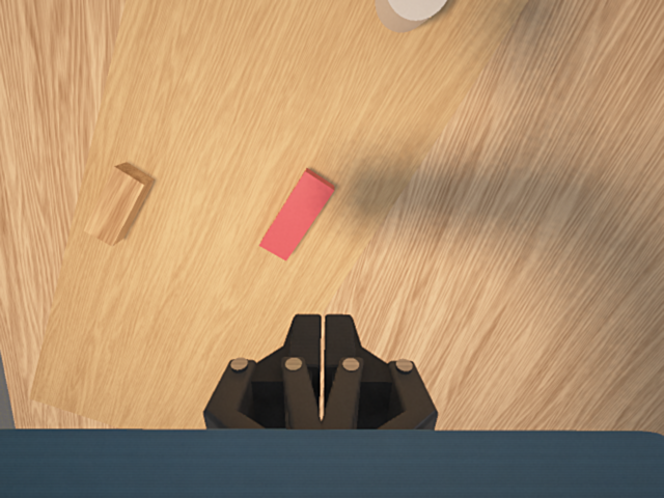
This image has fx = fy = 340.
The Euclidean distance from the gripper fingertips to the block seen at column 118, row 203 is 267 mm.
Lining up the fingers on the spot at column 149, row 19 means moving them 133 mm to the left and 124 mm up.
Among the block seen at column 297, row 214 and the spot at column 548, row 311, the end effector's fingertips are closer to the block seen at column 297, row 214.
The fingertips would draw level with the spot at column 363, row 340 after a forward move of 205 mm.
